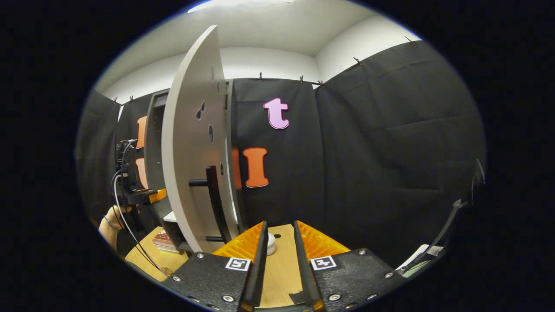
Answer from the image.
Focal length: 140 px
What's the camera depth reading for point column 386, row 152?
About 629 mm.
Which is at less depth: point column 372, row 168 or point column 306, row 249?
Point column 306, row 249.
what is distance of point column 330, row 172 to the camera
About 1118 mm.
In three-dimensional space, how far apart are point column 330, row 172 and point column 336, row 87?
About 836 mm.
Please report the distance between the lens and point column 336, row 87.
About 968 mm.
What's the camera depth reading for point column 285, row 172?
About 1120 mm.
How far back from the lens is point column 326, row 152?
About 1165 mm.
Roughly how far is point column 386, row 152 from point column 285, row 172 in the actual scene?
About 766 mm.
